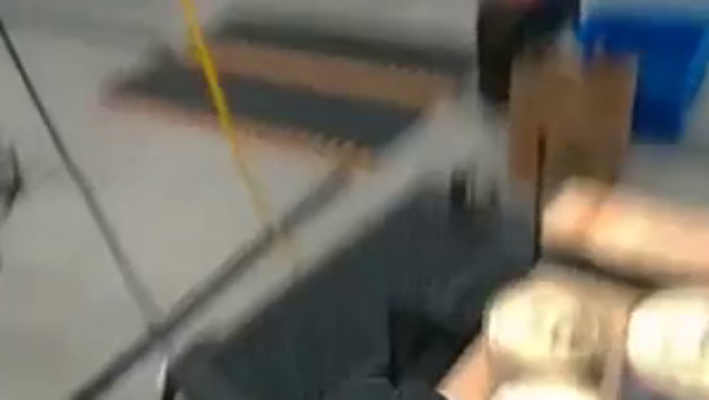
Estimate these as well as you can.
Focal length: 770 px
Judging by eye, pixel x=384, y=57 is three hundred fourteen centimetres from the camera.
Of pixel x=698, y=188 and pixel x=105, y=192, the shallower in depth is pixel x=698, y=188.
The actual distance between pixel x=384, y=57 and pixel x=696, y=164 is close to one hundred thirty-one centimetres.
Seen from the camera, pixel x=180, y=121 lies at a depth of two hundred ninety-four centimetres.
In the comparison between pixel x=119, y=126 and pixel x=100, y=202, the closer to the camera is pixel x=100, y=202.
